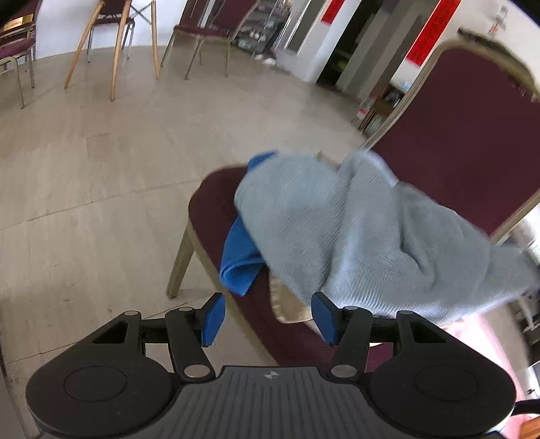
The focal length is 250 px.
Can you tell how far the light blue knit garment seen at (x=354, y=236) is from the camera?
23.8 cm
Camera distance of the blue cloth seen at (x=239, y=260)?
24.4 cm
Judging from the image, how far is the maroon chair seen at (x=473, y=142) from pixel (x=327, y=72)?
343.6 cm
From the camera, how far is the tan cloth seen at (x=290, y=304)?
22.9 cm
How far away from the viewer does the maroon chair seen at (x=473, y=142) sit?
36.4 cm
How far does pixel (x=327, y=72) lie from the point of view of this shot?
298.6 cm
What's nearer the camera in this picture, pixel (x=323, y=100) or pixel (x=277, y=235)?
pixel (x=277, y=235)
